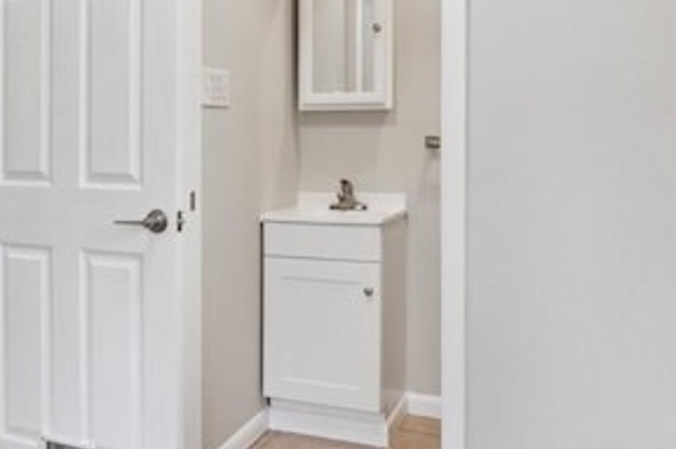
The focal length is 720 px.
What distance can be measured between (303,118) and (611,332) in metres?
1.82

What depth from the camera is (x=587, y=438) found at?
1.85m

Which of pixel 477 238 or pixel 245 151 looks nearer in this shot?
pixel 477 238

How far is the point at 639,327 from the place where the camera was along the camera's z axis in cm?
178

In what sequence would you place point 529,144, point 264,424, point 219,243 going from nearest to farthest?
point 529,144
point 219,243
point 264,424

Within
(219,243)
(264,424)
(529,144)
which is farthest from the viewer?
(264,424)

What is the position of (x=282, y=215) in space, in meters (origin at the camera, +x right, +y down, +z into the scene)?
(-0.23, -0.05, 2.92)

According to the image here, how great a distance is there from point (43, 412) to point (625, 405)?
1621 millimetres

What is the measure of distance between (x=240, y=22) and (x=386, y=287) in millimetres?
1185

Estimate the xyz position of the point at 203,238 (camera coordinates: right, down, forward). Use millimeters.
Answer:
(-459, 42, 2393)

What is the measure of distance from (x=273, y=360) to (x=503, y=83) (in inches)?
62.9

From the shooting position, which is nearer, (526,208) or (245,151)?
(526,208)

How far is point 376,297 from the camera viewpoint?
2811mm

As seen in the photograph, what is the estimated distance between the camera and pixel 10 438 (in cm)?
225

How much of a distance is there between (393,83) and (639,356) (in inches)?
66.8

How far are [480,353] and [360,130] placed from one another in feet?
5.01

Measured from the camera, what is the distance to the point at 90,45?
201 cm

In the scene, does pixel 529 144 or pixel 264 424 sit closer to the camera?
pixel 529 144

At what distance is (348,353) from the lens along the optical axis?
9.33 feet

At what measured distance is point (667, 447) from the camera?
5.90 feet

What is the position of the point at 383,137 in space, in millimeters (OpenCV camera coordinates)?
(193, -393, 3190)

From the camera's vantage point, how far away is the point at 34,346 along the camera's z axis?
7.15ft

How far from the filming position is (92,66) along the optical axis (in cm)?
202
